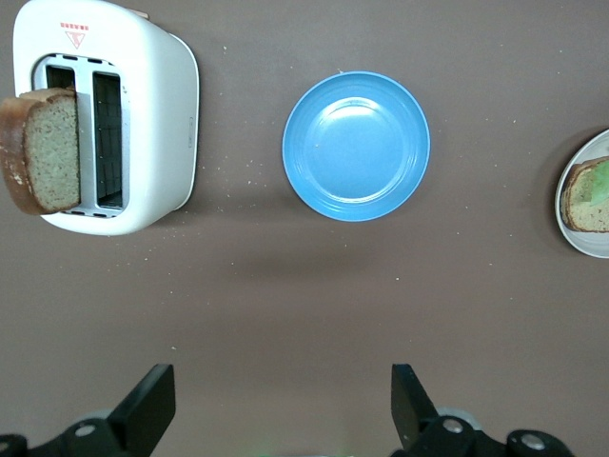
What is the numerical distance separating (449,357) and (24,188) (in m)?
0.623

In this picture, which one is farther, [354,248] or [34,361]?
[34,361]

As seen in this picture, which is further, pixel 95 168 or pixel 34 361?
pixel 34 361

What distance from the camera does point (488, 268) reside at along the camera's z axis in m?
0.576

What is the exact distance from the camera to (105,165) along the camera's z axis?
377 mm

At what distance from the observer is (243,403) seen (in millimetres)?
638

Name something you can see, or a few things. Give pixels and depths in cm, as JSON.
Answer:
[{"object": "toaster", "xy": [143, 125], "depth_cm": 35.2}]

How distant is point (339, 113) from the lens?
49.6cm

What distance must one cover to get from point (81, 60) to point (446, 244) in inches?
20.07

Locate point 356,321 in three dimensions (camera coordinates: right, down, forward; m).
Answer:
(0.079, 0.143, 0.597)

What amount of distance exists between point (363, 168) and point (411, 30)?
0.186m

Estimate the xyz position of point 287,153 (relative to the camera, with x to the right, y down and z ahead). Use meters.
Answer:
(-0.027, -0.107, 0.498)

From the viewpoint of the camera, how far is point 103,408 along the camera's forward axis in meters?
0.634

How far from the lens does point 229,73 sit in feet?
1.594

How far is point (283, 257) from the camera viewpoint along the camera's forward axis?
1.847ft

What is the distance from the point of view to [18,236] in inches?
21.39

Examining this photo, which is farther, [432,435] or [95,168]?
[95,168]

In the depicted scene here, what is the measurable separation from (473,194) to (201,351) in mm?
495
